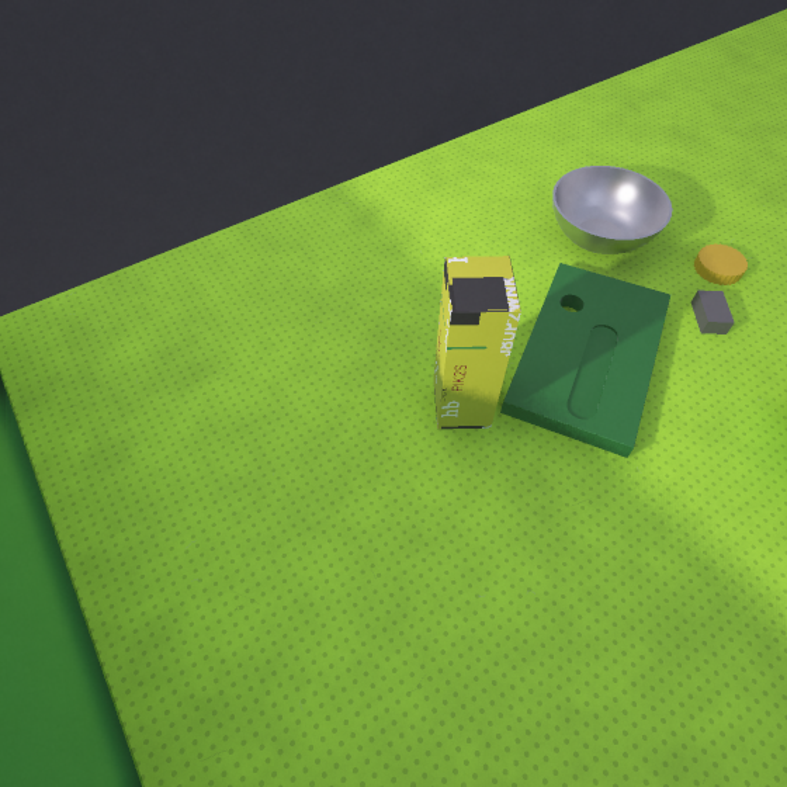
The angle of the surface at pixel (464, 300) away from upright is 90 deg.
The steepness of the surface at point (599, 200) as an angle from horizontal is 48 deg.
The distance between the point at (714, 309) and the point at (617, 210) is 18 cm.
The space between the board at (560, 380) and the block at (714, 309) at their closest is 3 cm.
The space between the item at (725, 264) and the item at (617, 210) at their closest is 5 cm.
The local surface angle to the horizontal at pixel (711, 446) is 0 deg.
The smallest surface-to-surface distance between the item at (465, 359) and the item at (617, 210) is 20 cm.
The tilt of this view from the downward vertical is 35 deg.
